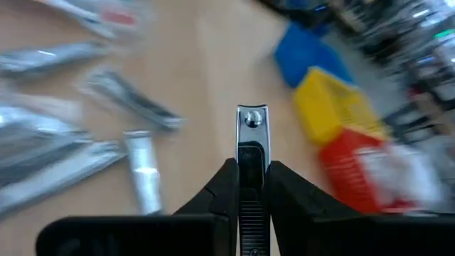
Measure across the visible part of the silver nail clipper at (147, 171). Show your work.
True span ≈ 1.9 cm
Edge pixels: (132, 175), (157, 169)
Apparent span = √((157 − 132)² + (175 − 169)²) = 26 px
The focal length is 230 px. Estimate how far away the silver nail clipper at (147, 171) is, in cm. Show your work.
Distance from the camera = focal length × true span ÷ apparent span = 230 × 1.9 ÷ 26 = 16.8 cm
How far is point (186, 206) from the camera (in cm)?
6.4
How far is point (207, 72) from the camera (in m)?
0.280
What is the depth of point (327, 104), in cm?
32.1
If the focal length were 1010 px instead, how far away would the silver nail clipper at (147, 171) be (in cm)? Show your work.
Distance from the camera = focal length × true span ÷ apparent span = 1010 × 1.9 ÷ 26 = 73.8 cm
